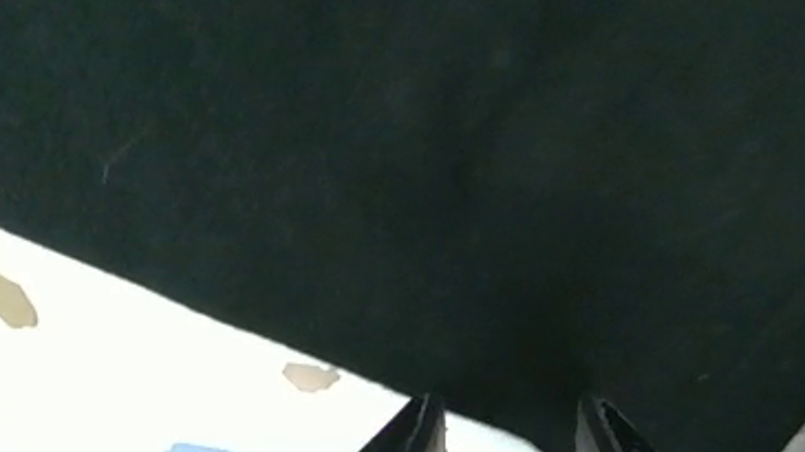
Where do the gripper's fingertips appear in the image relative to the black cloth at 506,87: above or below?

Below.

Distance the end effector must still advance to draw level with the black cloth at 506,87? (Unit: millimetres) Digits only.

22

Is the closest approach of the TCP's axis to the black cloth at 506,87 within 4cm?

Nope.

